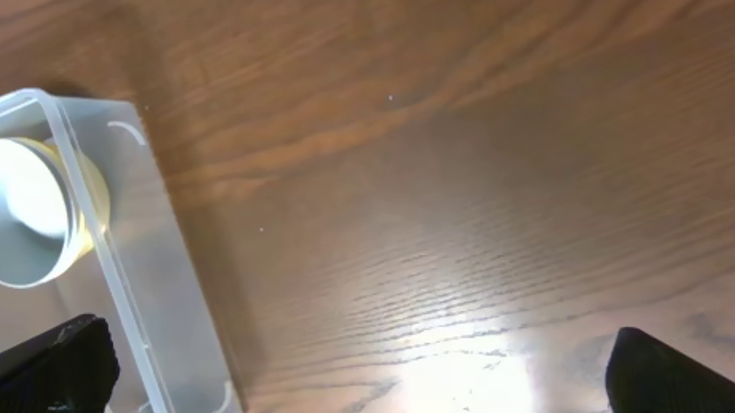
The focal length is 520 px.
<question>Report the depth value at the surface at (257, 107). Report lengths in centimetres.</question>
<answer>39.2 cm.</answer>
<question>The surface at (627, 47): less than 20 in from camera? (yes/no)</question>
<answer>Yes.</answer>
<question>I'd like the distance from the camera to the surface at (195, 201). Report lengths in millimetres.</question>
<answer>424 mm.</answer>
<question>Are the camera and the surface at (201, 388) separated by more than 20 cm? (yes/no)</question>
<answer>Yes.</answer>
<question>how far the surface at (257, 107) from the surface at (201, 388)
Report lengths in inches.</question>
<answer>8.8 in.</answer>
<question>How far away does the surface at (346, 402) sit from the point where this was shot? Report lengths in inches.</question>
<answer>16.7 in.</answer>
